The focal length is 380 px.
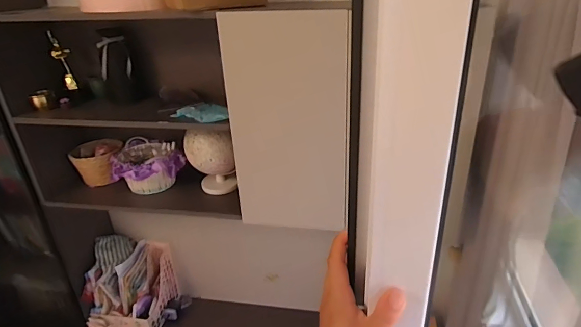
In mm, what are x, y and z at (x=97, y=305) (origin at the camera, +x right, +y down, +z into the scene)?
(-771, 571, 1555)

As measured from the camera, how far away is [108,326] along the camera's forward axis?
1.57 m

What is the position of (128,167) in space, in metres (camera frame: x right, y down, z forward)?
(-0.515, 0.012, 1.242)

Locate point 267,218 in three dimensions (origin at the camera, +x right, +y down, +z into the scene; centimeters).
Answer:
(-6.9, 16.6, 115.8)

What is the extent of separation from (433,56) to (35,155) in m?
1.37

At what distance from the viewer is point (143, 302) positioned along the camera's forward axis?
5.161 ft

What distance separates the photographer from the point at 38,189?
1.30 metres

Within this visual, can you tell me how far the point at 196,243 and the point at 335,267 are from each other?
1.51m

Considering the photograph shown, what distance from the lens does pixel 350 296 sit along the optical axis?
35.7 centimetres

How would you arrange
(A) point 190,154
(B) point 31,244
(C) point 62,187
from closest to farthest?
1. (A) point 190,154
2. (C) point 62,187
3. (B) point 31,244

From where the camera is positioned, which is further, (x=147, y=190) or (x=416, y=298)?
(x=147, y=190)

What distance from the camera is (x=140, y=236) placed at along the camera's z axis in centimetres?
170.0

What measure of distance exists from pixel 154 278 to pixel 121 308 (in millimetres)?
163

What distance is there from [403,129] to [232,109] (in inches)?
31.54

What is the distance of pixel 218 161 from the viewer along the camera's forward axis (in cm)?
120.2

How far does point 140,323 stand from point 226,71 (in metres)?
1.14

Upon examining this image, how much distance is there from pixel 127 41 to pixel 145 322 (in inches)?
42.21

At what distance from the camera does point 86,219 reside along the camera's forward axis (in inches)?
59.59

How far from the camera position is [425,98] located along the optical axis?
0.25 meters

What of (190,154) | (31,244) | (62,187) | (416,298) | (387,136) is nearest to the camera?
(387,136)

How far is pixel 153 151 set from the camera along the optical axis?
132.5 centimetres

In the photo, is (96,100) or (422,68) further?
(96,100)
